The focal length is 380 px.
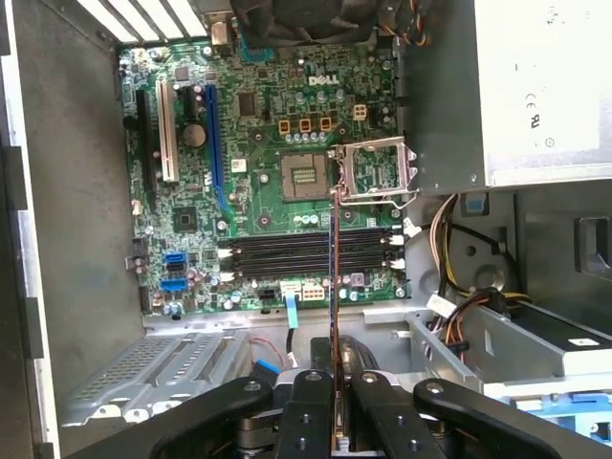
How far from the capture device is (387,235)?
329mm

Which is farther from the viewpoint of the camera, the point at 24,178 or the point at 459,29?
the point at 459,29

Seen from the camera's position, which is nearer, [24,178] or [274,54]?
[24,178]

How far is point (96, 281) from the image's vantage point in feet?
0.931

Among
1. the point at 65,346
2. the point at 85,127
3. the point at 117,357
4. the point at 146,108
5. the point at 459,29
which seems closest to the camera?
the point at 459,29

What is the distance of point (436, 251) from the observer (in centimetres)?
34.7

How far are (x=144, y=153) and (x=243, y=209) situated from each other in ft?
0.328

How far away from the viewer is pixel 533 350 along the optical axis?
0.751ft

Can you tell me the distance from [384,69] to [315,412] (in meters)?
0.313

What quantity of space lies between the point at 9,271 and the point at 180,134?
188mm

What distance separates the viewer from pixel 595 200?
0.233 m

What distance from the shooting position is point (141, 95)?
1.082 ft

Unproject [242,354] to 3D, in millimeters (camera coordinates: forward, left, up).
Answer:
(321, 55, -103)

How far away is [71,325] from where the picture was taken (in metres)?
0.252

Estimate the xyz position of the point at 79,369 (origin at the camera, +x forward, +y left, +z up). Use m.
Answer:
(0.257, 0.156, -0.094)

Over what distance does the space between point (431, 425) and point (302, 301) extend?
0.243 m

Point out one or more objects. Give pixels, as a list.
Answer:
- ram (334,277)

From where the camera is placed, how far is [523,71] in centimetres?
19.5
